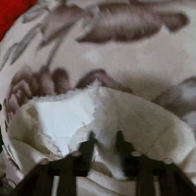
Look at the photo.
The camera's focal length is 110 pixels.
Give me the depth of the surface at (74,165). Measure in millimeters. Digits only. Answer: 65
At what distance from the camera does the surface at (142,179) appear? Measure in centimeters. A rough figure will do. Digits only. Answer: 4
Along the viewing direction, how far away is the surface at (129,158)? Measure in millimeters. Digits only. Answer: 63
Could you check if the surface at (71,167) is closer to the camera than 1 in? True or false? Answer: false
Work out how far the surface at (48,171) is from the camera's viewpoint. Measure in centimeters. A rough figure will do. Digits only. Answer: 5
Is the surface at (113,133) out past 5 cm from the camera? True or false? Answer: true
